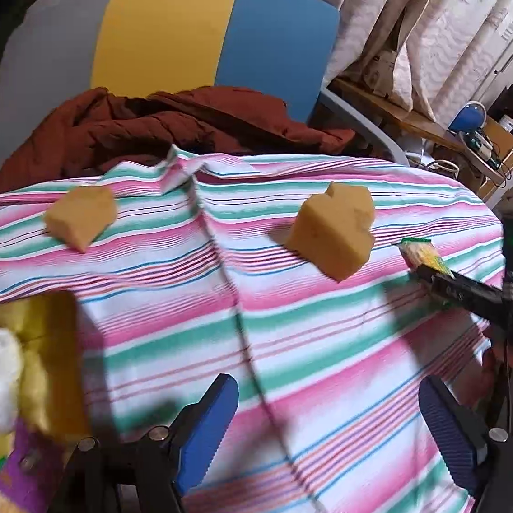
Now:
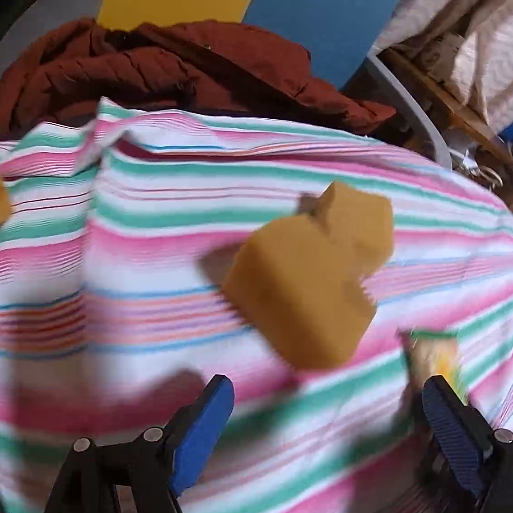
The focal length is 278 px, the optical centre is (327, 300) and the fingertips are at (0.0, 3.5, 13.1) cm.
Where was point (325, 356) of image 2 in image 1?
[353, 259]
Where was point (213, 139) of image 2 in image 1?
[252, 168]
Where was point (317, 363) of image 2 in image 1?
[348, 269]
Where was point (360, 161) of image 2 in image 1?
[341, 172]
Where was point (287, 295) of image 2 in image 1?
[327, 230]
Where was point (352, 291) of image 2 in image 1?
[360, 228]
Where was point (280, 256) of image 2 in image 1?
[320, 211]
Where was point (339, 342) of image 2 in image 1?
[359, 250]
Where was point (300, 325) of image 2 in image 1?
[336, 245]
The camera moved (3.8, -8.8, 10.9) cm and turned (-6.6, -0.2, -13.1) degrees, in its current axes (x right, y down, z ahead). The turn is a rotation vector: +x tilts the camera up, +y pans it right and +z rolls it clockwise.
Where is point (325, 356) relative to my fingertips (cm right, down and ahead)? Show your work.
In image 1: (353, 259)
Lens distortion: small
Without the rotation = (353, 259) rotated by (6.6, 0.2, 13.1) degrees = (367, 233)
Disparity in y = 233 - 356 = -123 px
Pixels from centre = 233 - 300 = -67 px
Depth = (focal length * move down - pixels from centre * move ahead) / disparity = (278 * (-8.8) - (-67) * 10.9) / (-123) = (-2446.4 - (-730.3)) / (-123) = -1716.1 / (-123) = 14.0 cm
Right of the camera = (x - centre x) * depth / focal length = (325 - 327) * 14.0 / 278 = -0.1 cm
Down from the camera = (y - centre y) * depth / focal length = (356 - 300) * 14.0 / 278 = 2.8 cm
From the fingertips = (right, down, depth) - fingertips = (-0.1, 2.8, 14.0) - (0.0, 3.5, 13.1) = (-0.1, -0.7, 0.9) cm
Between the fingers? maybe
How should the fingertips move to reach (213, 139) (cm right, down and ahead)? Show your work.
In image 1: (252, 168)
Lens distortion: too large to triangulate
Depth ~ 17.4 cm
Right of the camera ~ -8.7 cm
Down from the camera ~ -12.3 cm
From the fingertips = (right, down, depth) - fingertips = (-8.7, -12.3, 17.4) - (0.0, 3.5, 13.1) = (-8.7, -15.8, 4.3) cm
Between the fingers? no
